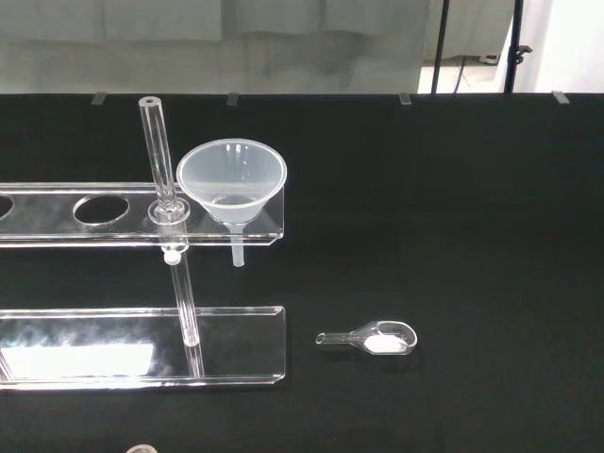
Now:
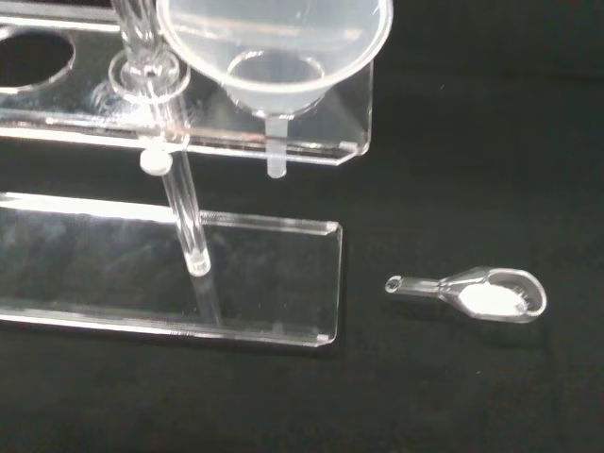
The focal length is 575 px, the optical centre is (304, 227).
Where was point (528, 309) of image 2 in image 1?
[408, 344]
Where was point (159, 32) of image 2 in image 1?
[175, 189]
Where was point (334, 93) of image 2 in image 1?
[264, 212]
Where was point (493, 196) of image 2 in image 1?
[384, 283]
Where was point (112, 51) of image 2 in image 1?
[149, 202]
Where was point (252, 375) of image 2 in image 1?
[231, 404]
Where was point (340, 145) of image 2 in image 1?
[269, 235]
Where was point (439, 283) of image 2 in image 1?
[349, 334]
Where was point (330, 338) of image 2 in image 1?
[281, 375]
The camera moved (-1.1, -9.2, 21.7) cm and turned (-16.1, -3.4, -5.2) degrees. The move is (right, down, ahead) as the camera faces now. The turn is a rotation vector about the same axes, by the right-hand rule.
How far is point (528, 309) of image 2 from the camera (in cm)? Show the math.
Same point in image 1: (408, 344)
Lens distortion: small
Without the rotation = (408, 344) rotated by (16.1, 3.4, 5.2) degrees = (438, 192)
Disparity in y = 192 - 309 = -117 px
Pixels from centre = 192 - 227 = -35 px
Depth = (focal length × move down - pixels from centre × move ahead) / disparity = (575 × (-9.2) - (-35) × 21.7) / (-117) = (-5290 - (-759.5)) / (-117) = -4530.5 / (-117) = 38.7 cm
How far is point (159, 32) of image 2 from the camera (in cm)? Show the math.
Same point in image 1: (175, 189)
Lens distortion: small
Without the rotation = (175, 189) rotated by (16.1, 3.4, 5.2) degrees = (215, 10)
Disparity in x = 215 - 159 = 56 px
Pixels from centre = 215 - 304 = -89 px
Depth = (focal length × move right - pixels from centre × move ahead) / disparity = (575 × (-1.1) - (-89) × 21.7) / 56 = (-632.5 - (-1931.3)) / 56 = 1298.8 / 56 = 23.2 cm
